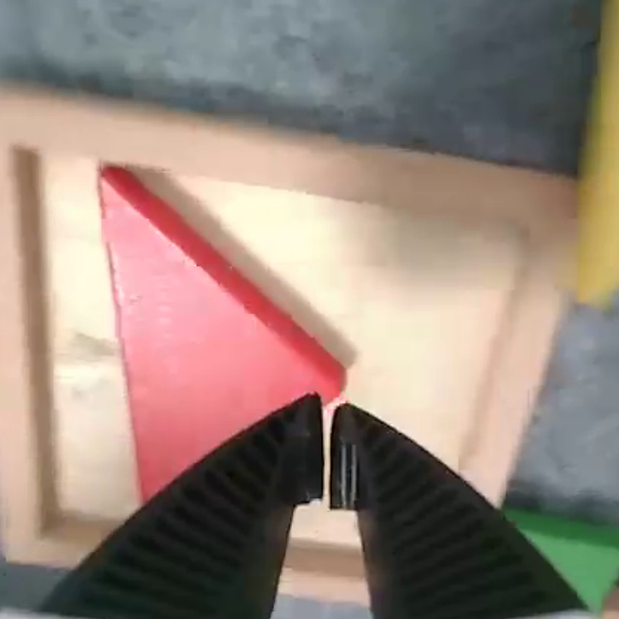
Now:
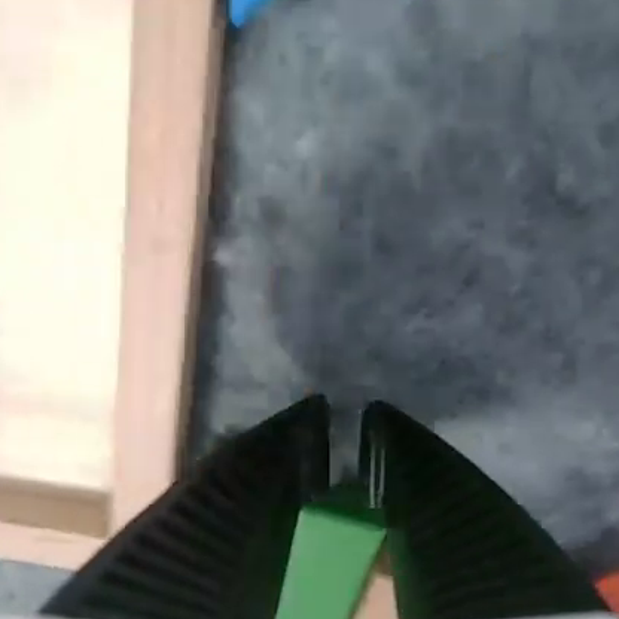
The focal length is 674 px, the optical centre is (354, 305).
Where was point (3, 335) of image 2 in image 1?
hidden
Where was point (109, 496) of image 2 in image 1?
hidden
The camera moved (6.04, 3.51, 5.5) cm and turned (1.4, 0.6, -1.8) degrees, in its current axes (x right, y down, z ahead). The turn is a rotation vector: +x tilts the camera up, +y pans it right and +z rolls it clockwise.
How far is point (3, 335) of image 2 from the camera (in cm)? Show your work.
Same point in image 1: hidden, so can't triangulate
Depth by eye: about 11.7 cm
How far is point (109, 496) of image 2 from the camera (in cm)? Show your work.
Same point in image 1: hidden, so can't triangulate
Depth by eye: about 12.9 cm
